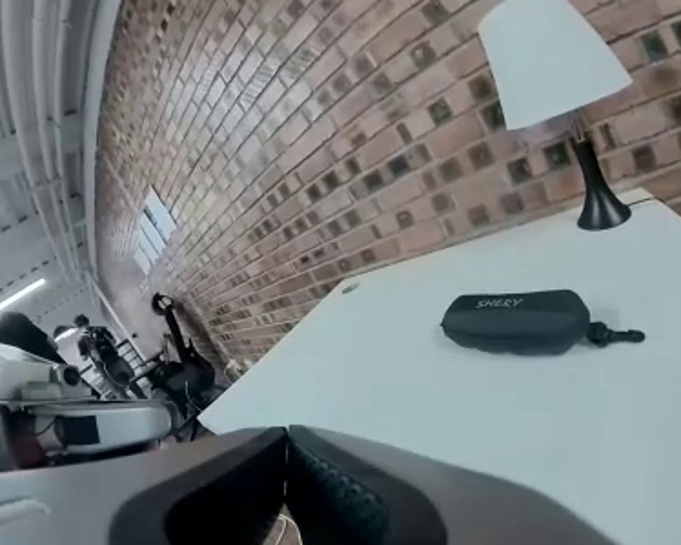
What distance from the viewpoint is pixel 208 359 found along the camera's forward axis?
2.311 m

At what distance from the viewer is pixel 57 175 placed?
5.687 feet

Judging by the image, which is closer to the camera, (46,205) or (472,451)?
(472,451)

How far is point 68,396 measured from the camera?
13.8 cm

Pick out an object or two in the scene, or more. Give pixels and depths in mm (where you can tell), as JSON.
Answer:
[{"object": "brick wall", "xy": [321, 70], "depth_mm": 630}, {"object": "dark glasses case", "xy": [514, 321]}, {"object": "white table", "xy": [612, 431]}, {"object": "white-shaded lamp", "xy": [550, 53]}]

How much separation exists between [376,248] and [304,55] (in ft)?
1.859

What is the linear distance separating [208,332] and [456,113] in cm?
206.4

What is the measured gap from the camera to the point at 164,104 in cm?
97.5

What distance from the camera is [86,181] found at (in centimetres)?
214.9

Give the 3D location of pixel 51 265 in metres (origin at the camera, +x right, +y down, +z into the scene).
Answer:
(-4.234, -0.207, 2.724)

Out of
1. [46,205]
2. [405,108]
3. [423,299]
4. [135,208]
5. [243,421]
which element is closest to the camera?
[243,421]

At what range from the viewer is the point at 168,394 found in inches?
68.40

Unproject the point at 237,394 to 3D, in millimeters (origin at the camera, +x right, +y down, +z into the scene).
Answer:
(-213, 261, 519)

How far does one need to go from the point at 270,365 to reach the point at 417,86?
704 mm

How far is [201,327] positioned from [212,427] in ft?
5.814

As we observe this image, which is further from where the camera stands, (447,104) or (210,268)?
(210,268)

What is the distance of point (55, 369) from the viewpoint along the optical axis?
143 mm

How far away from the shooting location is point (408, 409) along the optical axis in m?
0.288
